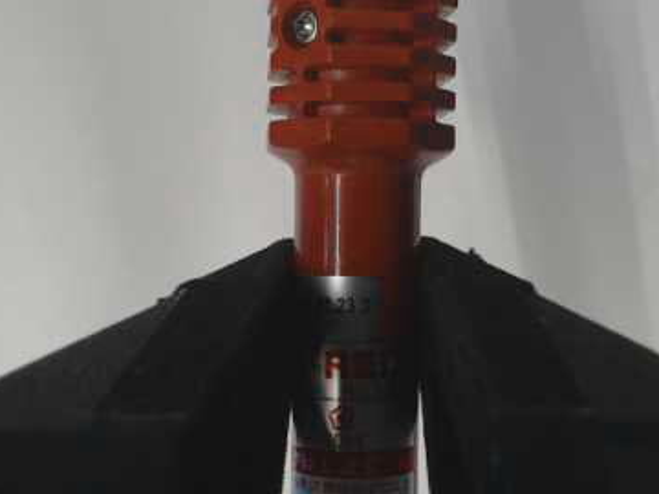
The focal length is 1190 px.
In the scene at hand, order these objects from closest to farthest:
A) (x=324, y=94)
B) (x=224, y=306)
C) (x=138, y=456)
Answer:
(x=138, y=456) < (x=224, y=306) < (x=324, y=94)

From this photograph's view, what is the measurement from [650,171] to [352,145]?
3.41 inches

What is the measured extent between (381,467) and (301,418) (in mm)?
12

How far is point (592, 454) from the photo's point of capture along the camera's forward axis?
76 mm

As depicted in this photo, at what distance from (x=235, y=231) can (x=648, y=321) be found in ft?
0.254

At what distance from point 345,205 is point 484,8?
0.070 m

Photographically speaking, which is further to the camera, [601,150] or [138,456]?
[601,150]

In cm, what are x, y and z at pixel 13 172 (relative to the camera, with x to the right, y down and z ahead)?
(-5.5, -1.3, 20.7)

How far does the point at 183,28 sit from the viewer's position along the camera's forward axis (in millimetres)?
202

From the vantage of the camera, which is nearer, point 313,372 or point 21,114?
point 313,372

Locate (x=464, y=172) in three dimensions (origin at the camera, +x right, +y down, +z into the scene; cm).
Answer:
(2.4, -1.3, 21.0)

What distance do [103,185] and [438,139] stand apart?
0.080 metres

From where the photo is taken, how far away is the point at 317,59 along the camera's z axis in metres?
0.145

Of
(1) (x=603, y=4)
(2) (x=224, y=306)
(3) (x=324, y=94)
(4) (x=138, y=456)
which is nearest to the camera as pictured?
(4) (x=138, y=456)

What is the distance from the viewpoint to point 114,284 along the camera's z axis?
8.37 inches

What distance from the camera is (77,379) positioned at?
9.3cm

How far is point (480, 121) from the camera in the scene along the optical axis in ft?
0.681

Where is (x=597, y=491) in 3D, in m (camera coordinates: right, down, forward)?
(0.016, 0.015, 0.073)

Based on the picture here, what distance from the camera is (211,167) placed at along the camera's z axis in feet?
0.682

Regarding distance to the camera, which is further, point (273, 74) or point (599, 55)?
point (599, 55)

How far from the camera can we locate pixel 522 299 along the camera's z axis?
0.116 m

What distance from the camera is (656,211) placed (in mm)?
212

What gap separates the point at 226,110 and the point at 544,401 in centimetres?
12.8
